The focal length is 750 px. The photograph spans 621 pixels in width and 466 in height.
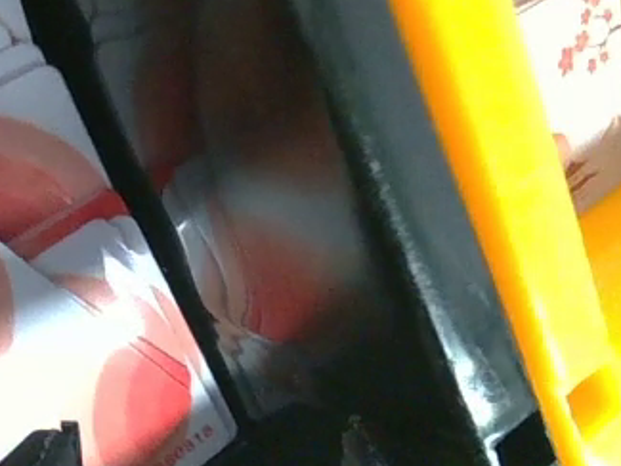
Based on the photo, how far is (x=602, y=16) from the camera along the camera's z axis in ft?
0.570

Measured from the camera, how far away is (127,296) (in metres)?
0.125

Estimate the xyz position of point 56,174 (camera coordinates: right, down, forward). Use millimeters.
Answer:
(-41, -9, 116)

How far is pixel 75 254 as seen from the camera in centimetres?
11.9

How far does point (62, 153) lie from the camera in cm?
11.6

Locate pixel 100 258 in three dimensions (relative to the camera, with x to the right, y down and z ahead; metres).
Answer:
(-0.035, 0.004, 0.122)

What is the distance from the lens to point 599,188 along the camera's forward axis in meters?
0.190

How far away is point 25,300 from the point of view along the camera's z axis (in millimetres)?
116

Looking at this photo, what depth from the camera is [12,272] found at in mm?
114

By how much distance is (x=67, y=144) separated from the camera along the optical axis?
0.116m

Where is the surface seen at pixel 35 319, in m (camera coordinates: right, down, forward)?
(-0.044, 0.014, 0.117)

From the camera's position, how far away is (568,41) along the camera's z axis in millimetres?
171
